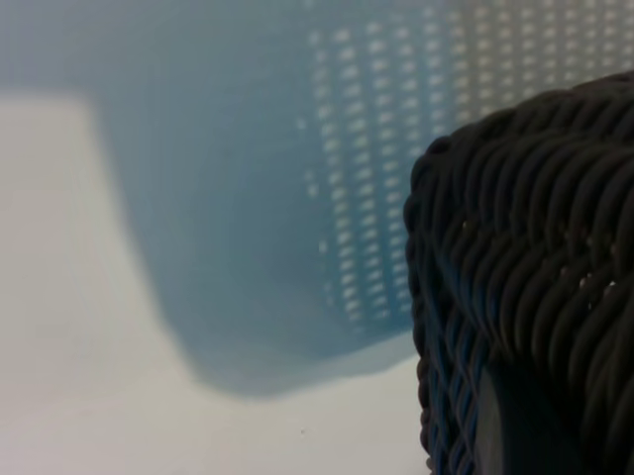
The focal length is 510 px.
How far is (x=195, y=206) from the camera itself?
0.164 meters

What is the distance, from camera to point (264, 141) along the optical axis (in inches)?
6.55

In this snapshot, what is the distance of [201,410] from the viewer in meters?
0.198

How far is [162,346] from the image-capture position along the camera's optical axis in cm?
18.0

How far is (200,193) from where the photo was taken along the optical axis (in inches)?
6.43

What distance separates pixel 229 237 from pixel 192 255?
0.044 ft

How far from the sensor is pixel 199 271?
174 millimetres

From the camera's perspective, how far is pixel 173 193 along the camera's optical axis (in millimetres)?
159

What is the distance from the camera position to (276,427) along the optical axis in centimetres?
22.1

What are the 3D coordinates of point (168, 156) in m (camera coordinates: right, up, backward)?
(-0.046, 0.021, -0.154)

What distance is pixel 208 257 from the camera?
173 mm

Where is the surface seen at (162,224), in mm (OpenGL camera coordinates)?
(-50, 1, -162)

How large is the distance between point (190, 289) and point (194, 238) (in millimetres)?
19

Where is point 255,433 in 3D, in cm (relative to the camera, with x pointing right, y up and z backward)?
(-2.9, -8.8, -21.6)
